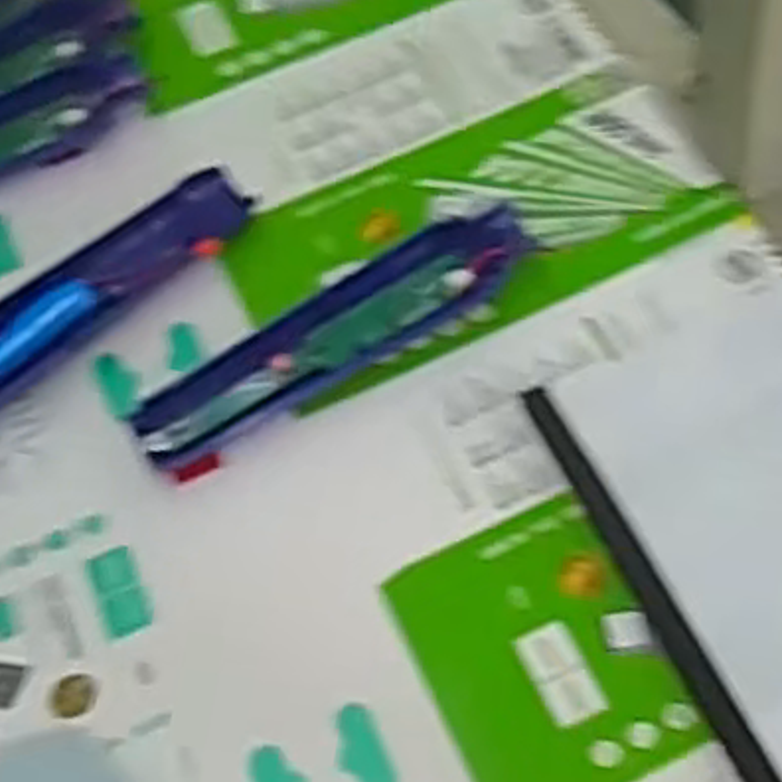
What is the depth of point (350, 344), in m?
0.508
